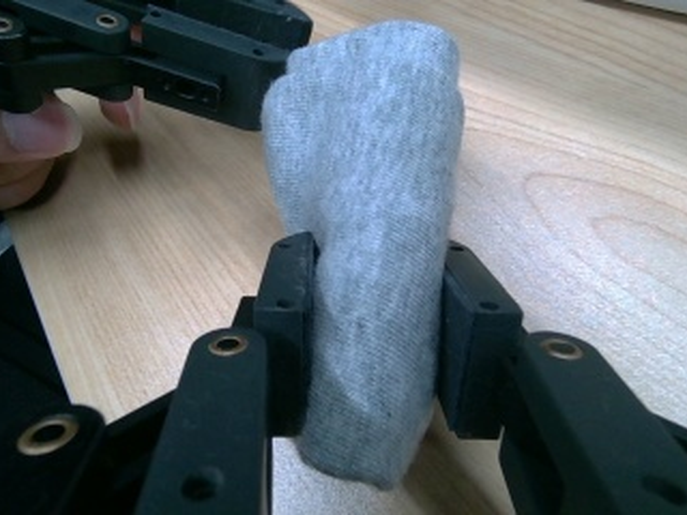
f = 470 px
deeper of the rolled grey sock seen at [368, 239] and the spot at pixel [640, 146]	the spot at pixel [640, 146]
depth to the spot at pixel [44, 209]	18.5 centimetres
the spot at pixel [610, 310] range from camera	10.6 centimetres
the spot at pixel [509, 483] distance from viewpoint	7.0 centimetres
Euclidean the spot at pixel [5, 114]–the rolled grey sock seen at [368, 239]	11.7 centimetres
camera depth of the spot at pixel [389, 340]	7.3 centimetres
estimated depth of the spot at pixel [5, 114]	12.7 centimetres
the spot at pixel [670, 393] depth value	9.5 centimetres
